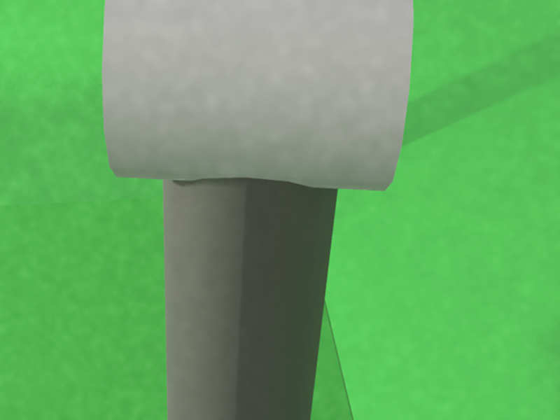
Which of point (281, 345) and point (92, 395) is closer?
point (281, 345)

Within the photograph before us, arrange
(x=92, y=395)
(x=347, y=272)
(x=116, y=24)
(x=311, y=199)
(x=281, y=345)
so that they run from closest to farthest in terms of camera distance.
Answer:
(x=116, y=24)
(x=311, y=199)
(x=281, y=345)
(x=92, y=395)
(x=347, y=272)

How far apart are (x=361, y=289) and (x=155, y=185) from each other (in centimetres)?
50.1

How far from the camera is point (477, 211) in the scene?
2.108 m

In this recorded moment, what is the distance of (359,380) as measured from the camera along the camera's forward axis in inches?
69.28

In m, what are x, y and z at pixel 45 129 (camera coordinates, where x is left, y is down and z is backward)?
(0.520, -0.178, -2.228)

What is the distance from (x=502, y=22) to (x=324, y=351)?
192.9 centimetres

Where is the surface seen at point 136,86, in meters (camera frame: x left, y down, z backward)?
(0.050, -0.044, -0.353)

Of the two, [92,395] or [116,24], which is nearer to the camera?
[116,24]

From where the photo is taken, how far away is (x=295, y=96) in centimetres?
35.5

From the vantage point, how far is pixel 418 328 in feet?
6.092

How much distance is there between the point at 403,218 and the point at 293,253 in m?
1.676

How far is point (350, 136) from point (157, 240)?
69.3 cm

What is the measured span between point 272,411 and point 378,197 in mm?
1659

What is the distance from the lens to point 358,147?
0.366 metres

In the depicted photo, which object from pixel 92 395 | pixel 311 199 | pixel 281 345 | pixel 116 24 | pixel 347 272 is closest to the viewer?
pixel 116 24

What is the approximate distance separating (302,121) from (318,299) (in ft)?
0.406

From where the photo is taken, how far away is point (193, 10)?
350 mm

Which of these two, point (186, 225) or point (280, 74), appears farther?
point (186, 225)

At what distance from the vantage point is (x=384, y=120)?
14.16 inches

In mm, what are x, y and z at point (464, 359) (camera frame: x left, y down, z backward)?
(-333, 269, -1809)

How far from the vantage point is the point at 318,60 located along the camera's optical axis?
0.352 meters

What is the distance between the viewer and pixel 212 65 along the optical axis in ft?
1.153
